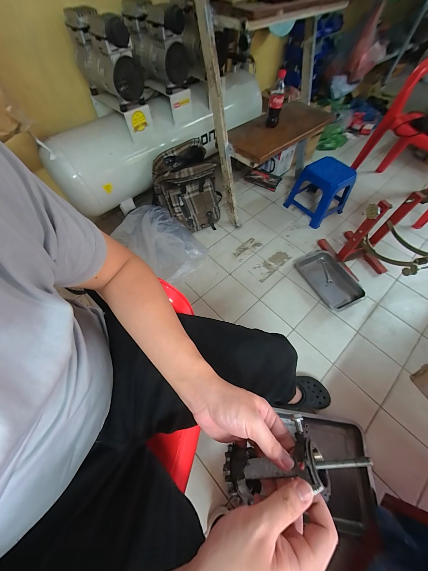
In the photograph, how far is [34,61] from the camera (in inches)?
28.38

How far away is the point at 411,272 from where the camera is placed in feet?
2.50

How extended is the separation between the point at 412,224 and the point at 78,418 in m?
1.60

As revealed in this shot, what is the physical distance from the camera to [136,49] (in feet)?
2.54

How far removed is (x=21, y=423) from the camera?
166 millimetres

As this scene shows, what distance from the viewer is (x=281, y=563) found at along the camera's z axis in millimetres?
158

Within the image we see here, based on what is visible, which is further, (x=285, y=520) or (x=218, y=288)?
(x=218, y=288)

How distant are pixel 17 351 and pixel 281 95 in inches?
46.45

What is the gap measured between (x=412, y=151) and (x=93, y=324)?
79.40 inches

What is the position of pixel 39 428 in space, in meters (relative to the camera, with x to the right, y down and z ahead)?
(-0.185, 0.152, 0.225)

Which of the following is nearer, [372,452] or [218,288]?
[372,452]

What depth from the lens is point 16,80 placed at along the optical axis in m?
0.72

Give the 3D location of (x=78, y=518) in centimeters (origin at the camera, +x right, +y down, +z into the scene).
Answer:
(-16.5, 28.2, 25.6)

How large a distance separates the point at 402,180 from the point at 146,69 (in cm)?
141.0

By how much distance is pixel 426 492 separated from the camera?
625mm

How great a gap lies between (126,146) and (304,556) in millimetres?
1168

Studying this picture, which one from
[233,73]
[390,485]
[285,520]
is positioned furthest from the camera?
[233,73]

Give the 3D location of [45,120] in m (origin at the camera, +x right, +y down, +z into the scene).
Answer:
(-0.649, -0.635, 0.816)

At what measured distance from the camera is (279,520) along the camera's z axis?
17.4 centimetres

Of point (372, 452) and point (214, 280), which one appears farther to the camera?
point (214, 280)

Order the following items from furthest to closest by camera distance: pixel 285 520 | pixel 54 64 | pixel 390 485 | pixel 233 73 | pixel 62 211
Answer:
pixel 233 73
pixel 54 64
pixel 390 485
pixel 62 211
pixel 285 520

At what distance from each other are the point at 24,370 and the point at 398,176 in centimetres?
181.2

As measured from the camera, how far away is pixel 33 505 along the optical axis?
0.23 m
